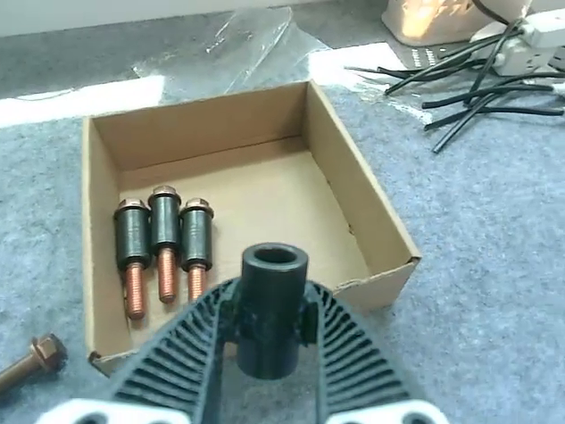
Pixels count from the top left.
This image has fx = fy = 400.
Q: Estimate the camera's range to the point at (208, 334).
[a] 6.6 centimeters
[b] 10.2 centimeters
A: [b] 10.2 centimeters
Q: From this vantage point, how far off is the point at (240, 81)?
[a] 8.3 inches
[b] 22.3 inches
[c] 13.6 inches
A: [c] 13.6 inches
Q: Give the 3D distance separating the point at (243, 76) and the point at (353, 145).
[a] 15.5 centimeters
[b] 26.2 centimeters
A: [a] 15.5 centimeters
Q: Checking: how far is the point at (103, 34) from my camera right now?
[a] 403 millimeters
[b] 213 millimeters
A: [a] 403 millimeters
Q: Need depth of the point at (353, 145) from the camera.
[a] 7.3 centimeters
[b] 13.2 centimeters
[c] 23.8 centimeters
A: [c] 23.8 centimeters
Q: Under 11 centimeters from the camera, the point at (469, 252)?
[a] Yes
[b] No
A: [b] No
